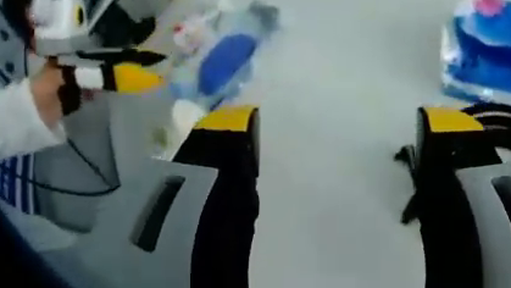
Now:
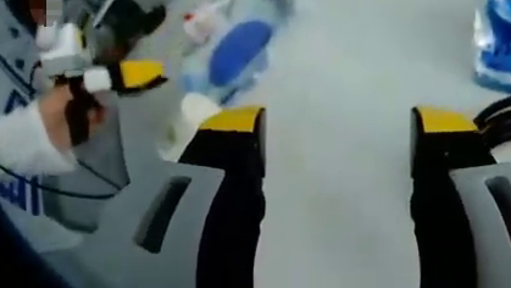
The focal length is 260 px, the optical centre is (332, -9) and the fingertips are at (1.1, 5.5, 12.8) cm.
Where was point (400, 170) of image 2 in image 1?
[380, 174]
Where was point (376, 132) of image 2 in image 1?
[358, 140]
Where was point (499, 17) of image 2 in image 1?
[465, 33]
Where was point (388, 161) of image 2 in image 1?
[372, 167]
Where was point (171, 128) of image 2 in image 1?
[163, 132]
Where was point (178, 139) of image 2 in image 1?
[170, 143]
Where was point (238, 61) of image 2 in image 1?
[225, 72]
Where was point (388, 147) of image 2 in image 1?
[370, 153]
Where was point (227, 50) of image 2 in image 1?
[214, 61]
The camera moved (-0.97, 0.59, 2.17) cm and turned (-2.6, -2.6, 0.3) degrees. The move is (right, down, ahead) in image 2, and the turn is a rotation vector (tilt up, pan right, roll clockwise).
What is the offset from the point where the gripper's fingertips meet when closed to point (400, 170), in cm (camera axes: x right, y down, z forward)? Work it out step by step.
Match in image 1: (380, 174)
Lens distortion: too large to triangulate
Depth ≈ 15.7 cm
Right of the camera ≈ 5.2 cm
Down from the camera ≈ 13.5 cm
Offset = (right, down, depth) − fingertips = (5.2, 13.5, 15.7) − (1.1, 5.5, 12.8) = (4.1, 8.0, 2.9) cm
If I closed now, would that point be between the fingertips? no
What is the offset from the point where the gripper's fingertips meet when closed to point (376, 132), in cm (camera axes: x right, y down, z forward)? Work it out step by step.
Match in image 1: (358, 140)
Lens distortion: too large to triangulate
Depth ≈ 18.9 cm
Right of the camera ≈ 3.6 cm
Down from the camera ≈ 11.6 cm
Offset = (right, down, depth) − fingertips = (3.6, 11.6, 18.9) − (1.1, 5.5, 12.8) = (2.5, 6.1, 6.1) cm
If I closed now, would that point be between the fingertips? no
